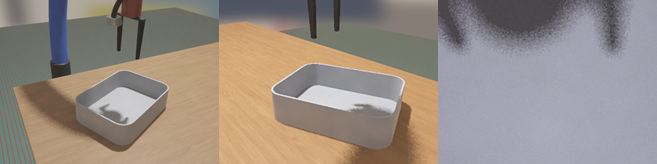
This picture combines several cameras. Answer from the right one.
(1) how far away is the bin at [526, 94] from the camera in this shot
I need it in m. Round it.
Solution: roughly 0.28 m
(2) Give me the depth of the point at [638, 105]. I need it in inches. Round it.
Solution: roughly 11 in
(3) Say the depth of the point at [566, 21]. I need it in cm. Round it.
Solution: roughly 28 cm
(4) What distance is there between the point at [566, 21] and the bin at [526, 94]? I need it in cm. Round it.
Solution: roughly 5 cm
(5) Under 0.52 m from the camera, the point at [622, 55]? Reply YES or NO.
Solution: YES
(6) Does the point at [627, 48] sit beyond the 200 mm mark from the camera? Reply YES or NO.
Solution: YES
